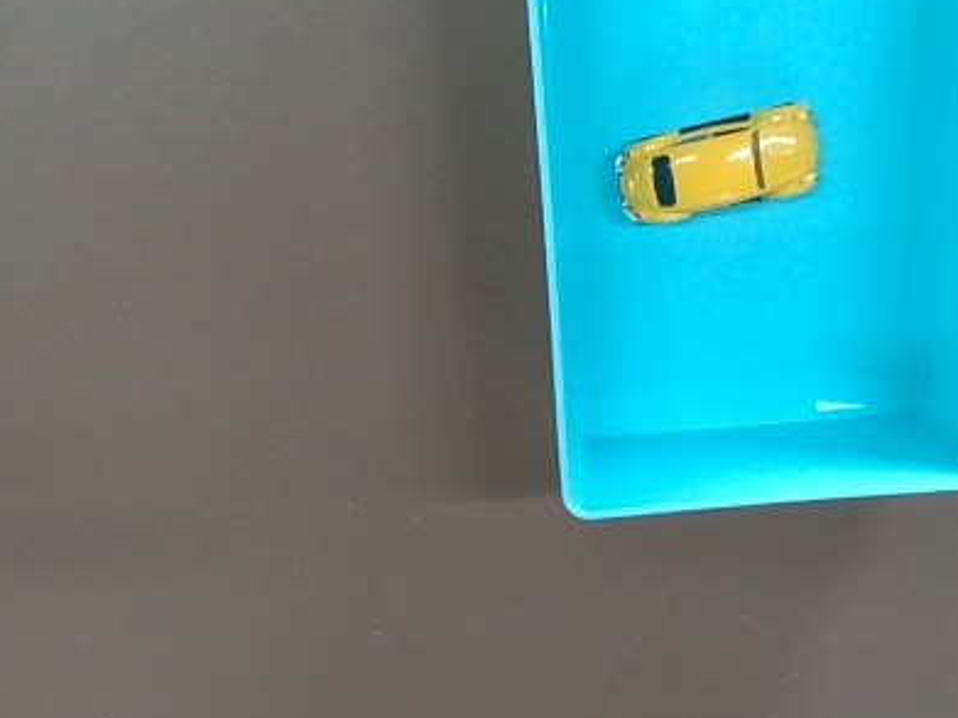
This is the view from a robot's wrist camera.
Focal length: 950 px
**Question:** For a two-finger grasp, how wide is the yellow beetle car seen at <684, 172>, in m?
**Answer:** 0.043 m

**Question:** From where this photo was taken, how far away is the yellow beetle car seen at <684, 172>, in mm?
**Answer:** 497 mm

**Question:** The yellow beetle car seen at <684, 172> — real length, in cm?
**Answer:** 10.5 cm

